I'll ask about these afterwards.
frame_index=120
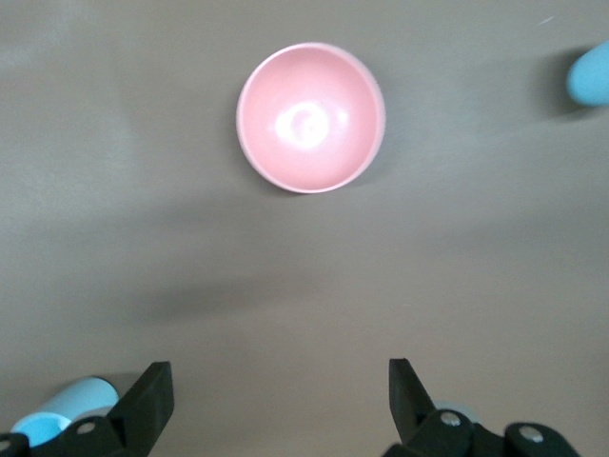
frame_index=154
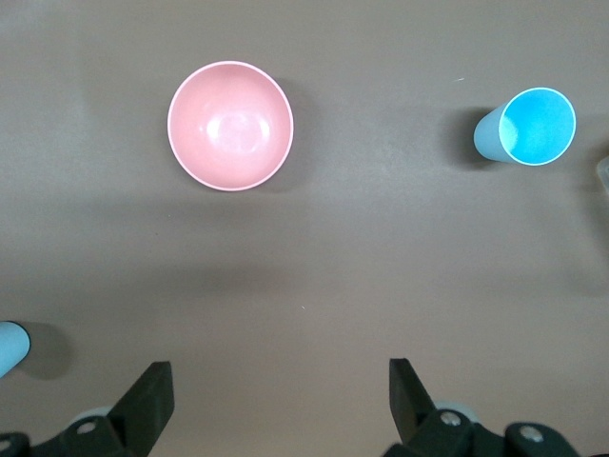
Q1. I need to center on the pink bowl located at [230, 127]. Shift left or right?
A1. Should be left.

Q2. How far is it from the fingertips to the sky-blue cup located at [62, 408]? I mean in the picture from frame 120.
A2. Distance is 0.333m.

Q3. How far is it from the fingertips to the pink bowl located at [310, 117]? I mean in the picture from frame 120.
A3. It measures 0.281m.

